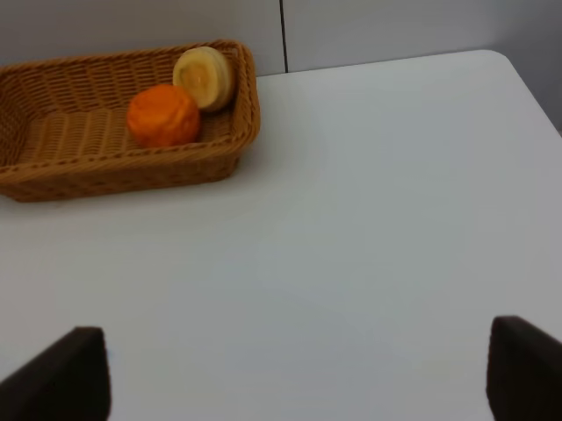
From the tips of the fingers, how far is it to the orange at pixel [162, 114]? About 445 millimeters.
